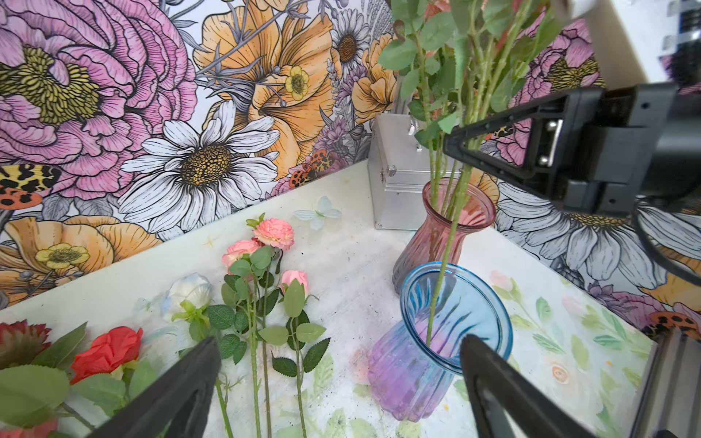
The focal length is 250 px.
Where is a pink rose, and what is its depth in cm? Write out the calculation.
Position in the image: (274, 231)
Edge pixels: (257, 226), (293, 238)
Size in pixels = √((293 − 257)² + (238 − 226)²) = 38 px
Actual size ≈ 7.1 cm
Distance from the camera = focal length × actual size ÷ size in pixels = 250 × 7.1 ÷ 38 = 46.7 cm
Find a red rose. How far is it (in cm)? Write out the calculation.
Position in the image: (115, 347)
Edge pixels: (96, 338), (114, 369)
Size in pixels = √((114 − 96)² + (369 − 338)²) = 36 px
Actual size ≈ 5.1 cm
Distance from the camera = focal length × actual size ÷ size in pixels = 250 × 5.1 ÷ 36 = 35.4 cm
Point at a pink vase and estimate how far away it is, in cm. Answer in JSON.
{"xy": [424, 250], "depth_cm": 40.3}
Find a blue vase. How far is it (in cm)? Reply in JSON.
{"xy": [412, 371], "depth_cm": 26.8}
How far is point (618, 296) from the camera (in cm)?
51.8
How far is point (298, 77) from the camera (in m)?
0.537
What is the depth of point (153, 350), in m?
0.388
